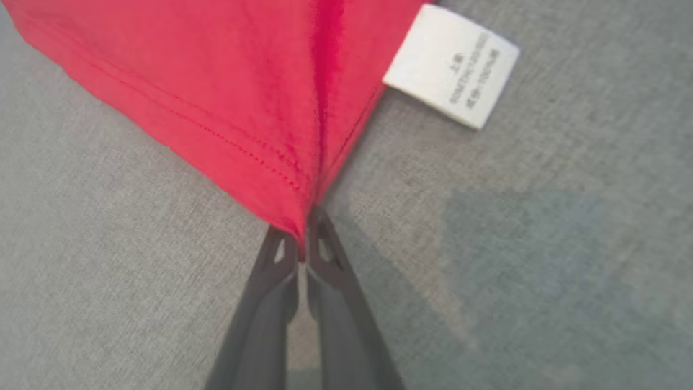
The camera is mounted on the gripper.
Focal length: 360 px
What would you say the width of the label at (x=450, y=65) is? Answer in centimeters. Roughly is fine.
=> 3cm.
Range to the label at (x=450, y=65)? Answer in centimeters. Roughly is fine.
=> 10cm.
